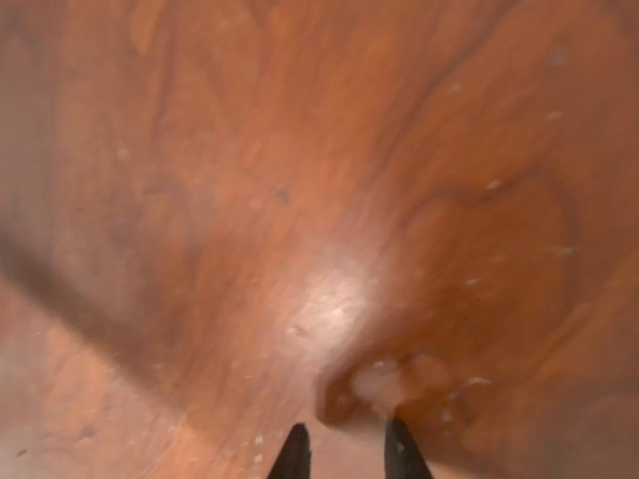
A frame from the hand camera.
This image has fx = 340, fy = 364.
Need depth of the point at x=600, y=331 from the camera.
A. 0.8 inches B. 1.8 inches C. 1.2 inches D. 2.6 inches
D
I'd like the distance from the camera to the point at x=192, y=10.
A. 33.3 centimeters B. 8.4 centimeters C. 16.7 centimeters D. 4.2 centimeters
B
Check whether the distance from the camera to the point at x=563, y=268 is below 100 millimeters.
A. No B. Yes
B
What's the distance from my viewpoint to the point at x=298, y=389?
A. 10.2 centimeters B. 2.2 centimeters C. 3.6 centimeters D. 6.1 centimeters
A
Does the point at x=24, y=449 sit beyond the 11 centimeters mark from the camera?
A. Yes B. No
A
